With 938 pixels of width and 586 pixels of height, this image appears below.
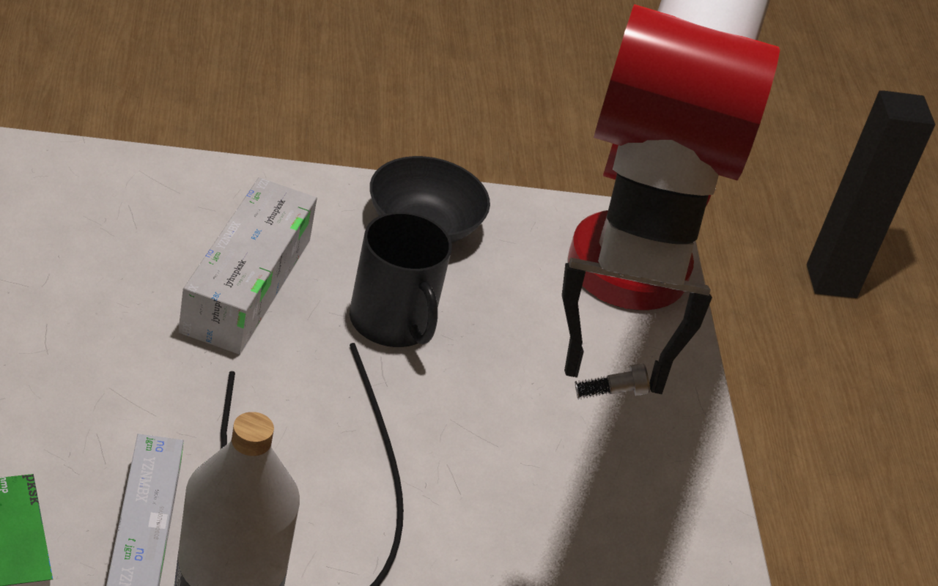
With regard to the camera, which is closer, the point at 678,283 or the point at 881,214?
the point at 678,283

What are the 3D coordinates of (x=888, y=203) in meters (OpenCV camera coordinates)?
(0.732, -0.157, 3.123)

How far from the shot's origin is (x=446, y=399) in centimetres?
182.8

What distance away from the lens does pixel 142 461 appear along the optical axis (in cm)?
164.4

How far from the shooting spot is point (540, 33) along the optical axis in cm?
373.2

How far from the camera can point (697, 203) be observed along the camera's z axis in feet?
4.482

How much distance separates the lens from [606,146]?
11.421 feet

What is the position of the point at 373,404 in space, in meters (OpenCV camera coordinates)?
(-0.096, 0.112, 1.796)

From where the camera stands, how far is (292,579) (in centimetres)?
162.2

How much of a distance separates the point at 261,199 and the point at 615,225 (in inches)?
24.60

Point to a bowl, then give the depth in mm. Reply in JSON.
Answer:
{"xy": [431, 193], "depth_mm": 2052}

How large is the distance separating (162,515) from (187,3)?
2.140m

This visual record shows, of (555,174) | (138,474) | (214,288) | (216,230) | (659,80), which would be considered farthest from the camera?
(555,174)

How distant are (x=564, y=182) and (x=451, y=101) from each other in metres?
0.299

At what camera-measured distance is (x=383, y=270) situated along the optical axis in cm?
180.6

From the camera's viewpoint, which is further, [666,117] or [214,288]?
[214,288]

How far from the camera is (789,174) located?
11.571 ft

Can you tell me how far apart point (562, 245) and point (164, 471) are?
0.599 m
